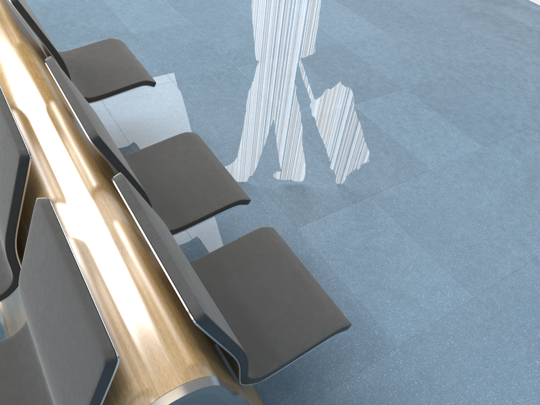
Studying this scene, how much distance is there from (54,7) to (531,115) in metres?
3.73

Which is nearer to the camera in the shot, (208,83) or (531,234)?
(531,234)

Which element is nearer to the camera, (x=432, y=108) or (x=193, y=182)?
(x=193, y=182)

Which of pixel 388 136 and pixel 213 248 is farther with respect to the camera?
pixel 388 136

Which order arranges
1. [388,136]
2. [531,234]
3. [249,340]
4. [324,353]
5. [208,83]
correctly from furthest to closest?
[208,83], [388,136], [531,234], [324,353], [249,340]

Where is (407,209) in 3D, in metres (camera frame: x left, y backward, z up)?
(-0.75, -2.53, -0.04)

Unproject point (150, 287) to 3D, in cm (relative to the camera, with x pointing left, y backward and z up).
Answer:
(29, -112, -20)

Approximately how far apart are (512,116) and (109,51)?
2.69 m

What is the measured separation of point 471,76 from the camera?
3.64m

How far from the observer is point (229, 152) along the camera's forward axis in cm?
271

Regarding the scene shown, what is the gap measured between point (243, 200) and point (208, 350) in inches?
31.6

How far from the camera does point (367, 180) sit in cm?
266

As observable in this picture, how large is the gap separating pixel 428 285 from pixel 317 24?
4.18 ft

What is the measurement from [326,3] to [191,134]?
2806 millimetres

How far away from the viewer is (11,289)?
151cm

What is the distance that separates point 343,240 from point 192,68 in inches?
69.2

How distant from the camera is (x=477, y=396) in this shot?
1829 mm

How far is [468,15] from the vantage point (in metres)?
4.48

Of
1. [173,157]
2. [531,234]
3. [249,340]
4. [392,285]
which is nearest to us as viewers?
[249,340]

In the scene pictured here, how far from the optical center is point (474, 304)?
7.01 feet

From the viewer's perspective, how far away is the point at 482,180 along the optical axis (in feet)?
9.07

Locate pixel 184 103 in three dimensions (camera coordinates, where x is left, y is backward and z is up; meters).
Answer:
(0.55, -3.00, 0.63)

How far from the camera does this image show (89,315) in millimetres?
930
